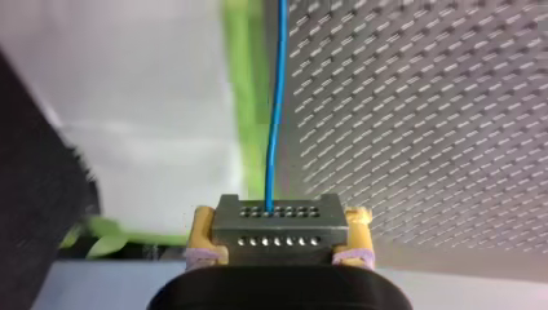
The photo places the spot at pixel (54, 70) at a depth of 0.48 meters.
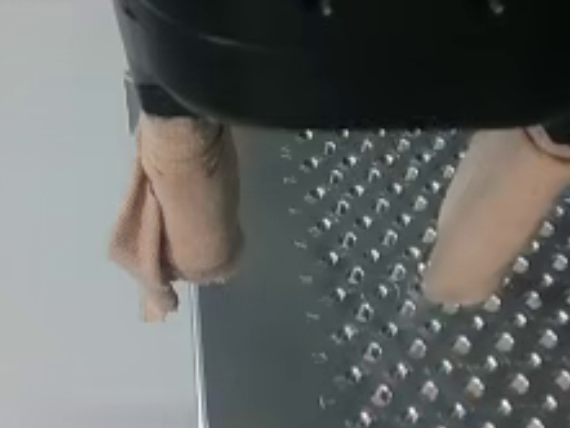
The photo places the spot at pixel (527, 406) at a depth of 0.33 meters.
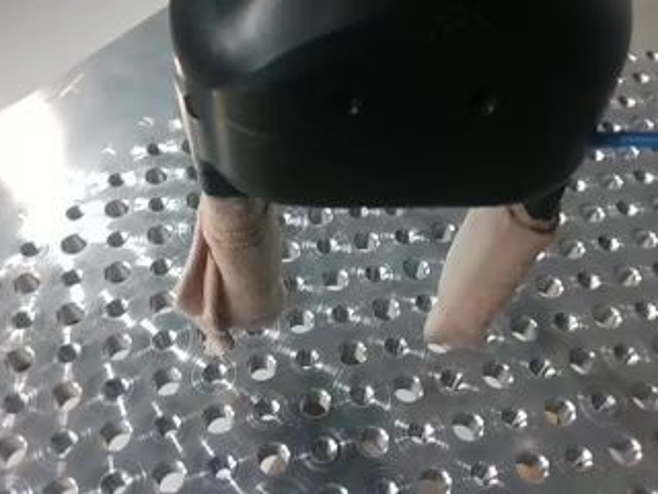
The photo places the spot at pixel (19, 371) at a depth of 0.19 meters.
